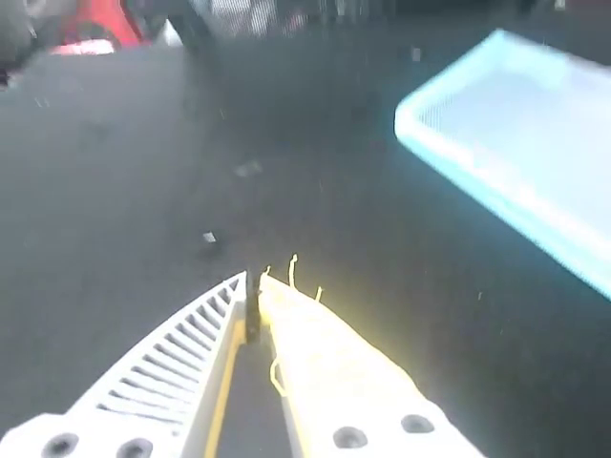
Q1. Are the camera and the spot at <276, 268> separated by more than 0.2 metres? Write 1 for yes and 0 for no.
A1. 1

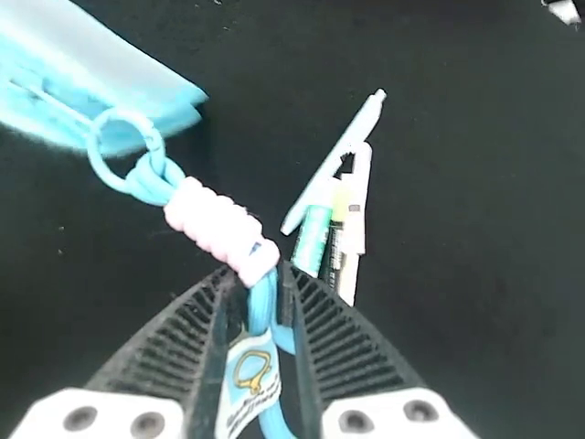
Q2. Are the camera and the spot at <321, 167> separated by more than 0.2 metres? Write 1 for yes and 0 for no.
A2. 1

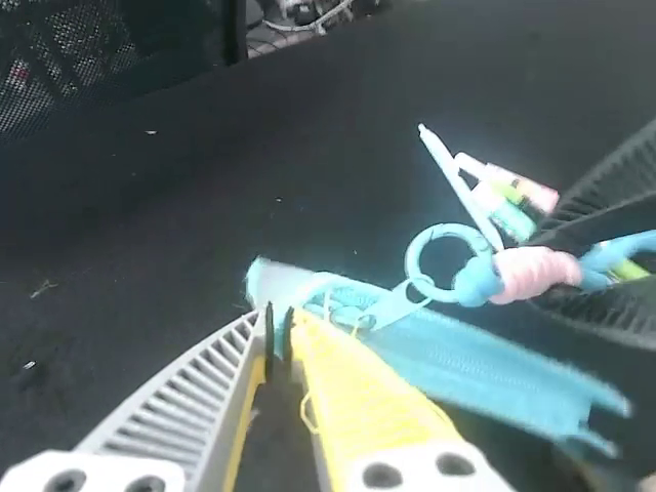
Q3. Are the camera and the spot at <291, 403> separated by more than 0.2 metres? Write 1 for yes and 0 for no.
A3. 1

